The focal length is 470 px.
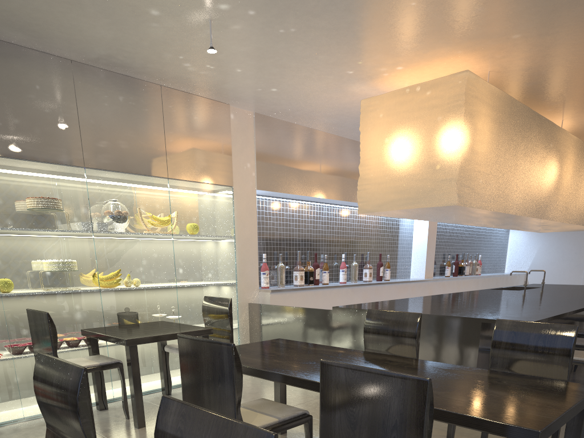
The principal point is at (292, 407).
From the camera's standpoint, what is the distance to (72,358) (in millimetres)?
1820

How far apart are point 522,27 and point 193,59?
3.45ft

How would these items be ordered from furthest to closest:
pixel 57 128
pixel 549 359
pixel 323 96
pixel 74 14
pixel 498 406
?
pixel 323 96, pixel 57 128, pixel 74 14, pixel 549 359, pixel 498 406

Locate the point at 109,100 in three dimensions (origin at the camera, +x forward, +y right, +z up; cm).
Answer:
(173, -67, 113)

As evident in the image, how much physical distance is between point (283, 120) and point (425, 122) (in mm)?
909

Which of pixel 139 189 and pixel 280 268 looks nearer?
pixel 139 189

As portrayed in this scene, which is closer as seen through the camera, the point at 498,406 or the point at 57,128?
the point at 498,406

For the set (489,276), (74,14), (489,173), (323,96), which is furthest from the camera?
(489,276)

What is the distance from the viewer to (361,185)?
1.93 metres

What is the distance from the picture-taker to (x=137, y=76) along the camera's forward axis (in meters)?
1.76

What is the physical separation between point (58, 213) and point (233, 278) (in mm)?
826

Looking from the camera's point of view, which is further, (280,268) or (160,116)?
(280,268)

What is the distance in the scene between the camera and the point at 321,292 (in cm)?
267

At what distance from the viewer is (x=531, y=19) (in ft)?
4.46

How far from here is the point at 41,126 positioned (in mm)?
1589

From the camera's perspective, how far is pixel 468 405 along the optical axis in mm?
819

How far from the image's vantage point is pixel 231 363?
2.97ft

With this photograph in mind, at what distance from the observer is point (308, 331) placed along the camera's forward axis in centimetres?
216

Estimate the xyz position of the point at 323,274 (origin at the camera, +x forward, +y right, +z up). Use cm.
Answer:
(282, 19, 80)

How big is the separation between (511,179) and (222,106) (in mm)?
1288

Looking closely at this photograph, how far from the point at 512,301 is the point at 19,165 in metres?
2.08

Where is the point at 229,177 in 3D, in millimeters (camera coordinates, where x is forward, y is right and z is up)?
(2161, -288, 1059)

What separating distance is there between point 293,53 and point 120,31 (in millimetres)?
550
